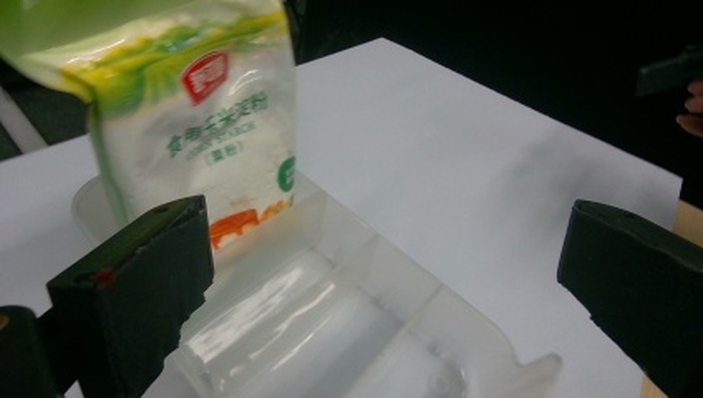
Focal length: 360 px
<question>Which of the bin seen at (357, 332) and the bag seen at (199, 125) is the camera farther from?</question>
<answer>the bin</answer>
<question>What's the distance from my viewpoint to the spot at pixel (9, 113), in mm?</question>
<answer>1242 mm</answer>
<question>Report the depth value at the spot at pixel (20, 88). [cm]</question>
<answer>139.6 cm</answer>
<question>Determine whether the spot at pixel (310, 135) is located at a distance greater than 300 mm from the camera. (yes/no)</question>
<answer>yes</answer>
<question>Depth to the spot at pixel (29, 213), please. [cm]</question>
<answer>28.1 cm</answer>
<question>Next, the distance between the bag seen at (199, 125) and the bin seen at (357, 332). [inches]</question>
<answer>6.7 in</answer>
